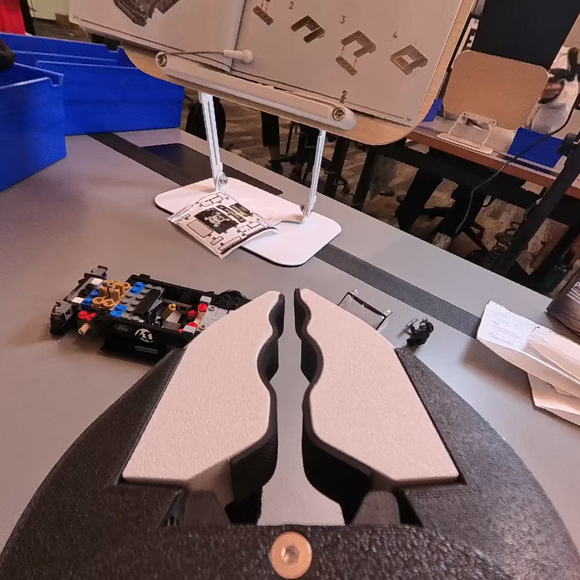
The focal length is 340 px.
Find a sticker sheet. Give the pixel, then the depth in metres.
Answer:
[219,222], 0.425 metres

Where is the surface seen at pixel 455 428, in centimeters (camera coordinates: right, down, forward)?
(3.5, 3.0, 7.1)

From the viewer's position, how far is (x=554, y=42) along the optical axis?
3.955 ft

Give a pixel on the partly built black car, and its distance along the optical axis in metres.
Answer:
[144, 314], 0.255 metres

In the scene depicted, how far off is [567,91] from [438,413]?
7.129 feet

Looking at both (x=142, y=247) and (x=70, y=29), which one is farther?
(x=70, y=29)

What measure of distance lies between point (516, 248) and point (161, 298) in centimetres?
67.1

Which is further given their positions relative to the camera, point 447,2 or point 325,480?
point 447,2

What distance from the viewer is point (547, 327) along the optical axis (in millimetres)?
410

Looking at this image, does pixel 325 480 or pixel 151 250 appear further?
pixel 151 250

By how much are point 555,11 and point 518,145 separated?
44.0cm

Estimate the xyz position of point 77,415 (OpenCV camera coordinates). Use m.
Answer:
(-0.133, 0.080, 0.209)

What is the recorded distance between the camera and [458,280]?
18.13 inches

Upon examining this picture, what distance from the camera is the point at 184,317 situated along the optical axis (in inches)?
11.53

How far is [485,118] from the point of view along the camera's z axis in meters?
1.48

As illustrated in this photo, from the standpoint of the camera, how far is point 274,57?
1.120ft

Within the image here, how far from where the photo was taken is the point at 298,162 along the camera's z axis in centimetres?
247.8

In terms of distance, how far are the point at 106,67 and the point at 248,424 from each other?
2.279ft

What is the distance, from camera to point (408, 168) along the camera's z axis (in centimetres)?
364.5
